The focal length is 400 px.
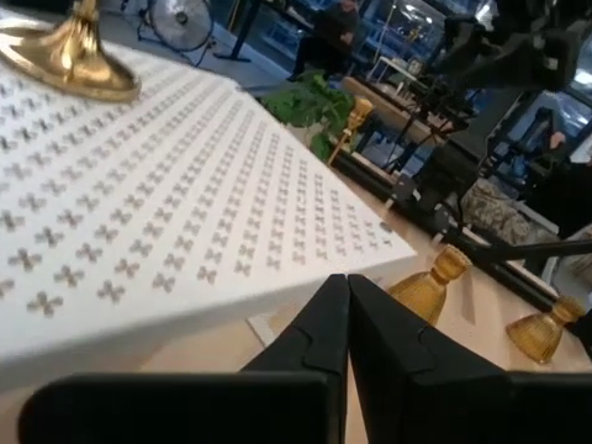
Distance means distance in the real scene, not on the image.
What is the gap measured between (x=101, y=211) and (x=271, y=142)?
15.2 cm

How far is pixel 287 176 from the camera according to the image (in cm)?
24.4

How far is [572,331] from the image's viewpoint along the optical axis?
2.268 ft

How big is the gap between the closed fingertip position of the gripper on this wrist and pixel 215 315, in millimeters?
50

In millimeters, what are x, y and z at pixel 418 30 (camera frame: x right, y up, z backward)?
(1300, 2029, -4170)

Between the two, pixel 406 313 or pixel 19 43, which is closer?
pixel 406 313

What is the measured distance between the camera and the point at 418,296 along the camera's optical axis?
1.464 ft

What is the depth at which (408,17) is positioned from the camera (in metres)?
4.175

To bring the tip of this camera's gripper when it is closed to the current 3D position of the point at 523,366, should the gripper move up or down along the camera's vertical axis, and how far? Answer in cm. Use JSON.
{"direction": "down", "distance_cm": 17.0}

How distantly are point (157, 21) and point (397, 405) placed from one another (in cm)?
454.5

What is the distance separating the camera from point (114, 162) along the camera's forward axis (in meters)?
0.168

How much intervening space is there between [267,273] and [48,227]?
7.6cm

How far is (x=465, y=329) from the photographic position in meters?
0.508

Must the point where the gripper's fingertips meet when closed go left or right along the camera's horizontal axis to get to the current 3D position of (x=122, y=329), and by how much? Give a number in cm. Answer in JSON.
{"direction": "left", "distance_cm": 6.2}

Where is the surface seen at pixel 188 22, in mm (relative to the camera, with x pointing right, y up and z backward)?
(-1074, 1989, -4030)

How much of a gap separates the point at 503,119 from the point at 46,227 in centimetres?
72.7

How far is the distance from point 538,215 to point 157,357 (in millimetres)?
2090

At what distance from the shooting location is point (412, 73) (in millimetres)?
2409

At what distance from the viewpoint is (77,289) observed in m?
0.113

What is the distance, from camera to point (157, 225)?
0.494 ft

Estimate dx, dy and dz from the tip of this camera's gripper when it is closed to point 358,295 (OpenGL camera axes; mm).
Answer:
(-1, 4, 19)

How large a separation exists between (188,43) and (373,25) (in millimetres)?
1959

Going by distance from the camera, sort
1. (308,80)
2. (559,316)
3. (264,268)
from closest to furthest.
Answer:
(264,268), (559,316), (308,80)

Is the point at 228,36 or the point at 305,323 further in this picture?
the point at 228,36

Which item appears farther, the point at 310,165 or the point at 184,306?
the point at 310,165

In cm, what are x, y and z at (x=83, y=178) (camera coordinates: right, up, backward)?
(-7.9, 1.6, -15.0)

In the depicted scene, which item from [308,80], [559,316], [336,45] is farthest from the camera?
[336,45]
